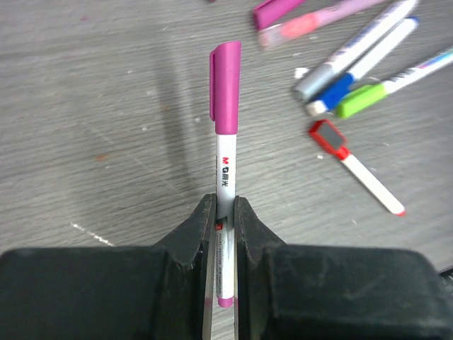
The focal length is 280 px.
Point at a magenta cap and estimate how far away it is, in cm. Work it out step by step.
Pixel: (225, 57)
Edges: (225, 42), (225, 134)
Span in pixels = 134 - 42 = 92 px
True span ≈ 4.1 cm
Distance from the camera = focal length · true span / span in pixels = 280 · 4.1 / 92 = 12.5 cm
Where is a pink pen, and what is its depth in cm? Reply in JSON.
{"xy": [280, 33], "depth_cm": 18.4}
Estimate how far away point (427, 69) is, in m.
0.216
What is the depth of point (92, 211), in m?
0.171
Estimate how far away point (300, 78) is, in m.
0.199
